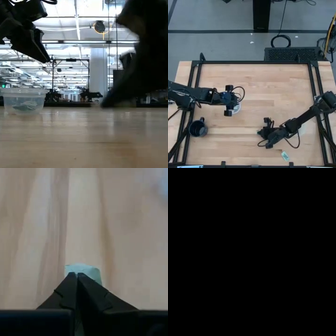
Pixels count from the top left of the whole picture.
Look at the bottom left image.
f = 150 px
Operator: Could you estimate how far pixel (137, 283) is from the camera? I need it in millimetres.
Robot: I'd estimate 147 millimetres.
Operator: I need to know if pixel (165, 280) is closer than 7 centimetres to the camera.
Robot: no
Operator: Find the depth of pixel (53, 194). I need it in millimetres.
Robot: About 178 millimetres.
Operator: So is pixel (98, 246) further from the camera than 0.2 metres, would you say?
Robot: no
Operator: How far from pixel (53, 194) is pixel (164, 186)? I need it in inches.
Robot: The distance is about 6.9 inches.
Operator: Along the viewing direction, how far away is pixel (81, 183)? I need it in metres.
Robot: Close to 0.203 metres.
